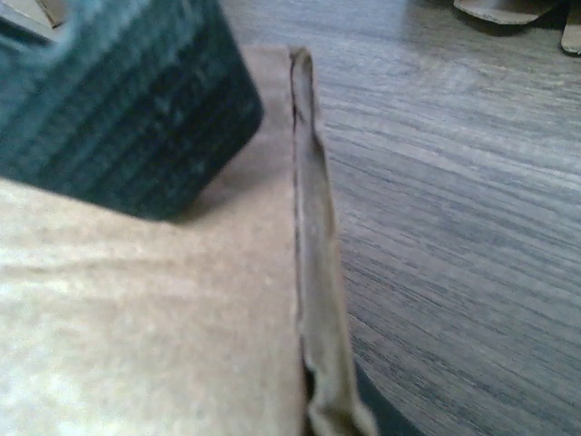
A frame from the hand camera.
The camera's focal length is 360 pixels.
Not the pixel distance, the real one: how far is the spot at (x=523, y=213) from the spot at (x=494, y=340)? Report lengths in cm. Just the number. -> 4.9
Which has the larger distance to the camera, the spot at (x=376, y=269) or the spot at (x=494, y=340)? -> spot at (x=376, y=269)
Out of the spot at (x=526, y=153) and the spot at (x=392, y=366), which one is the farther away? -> spot at (x=526, y=153)
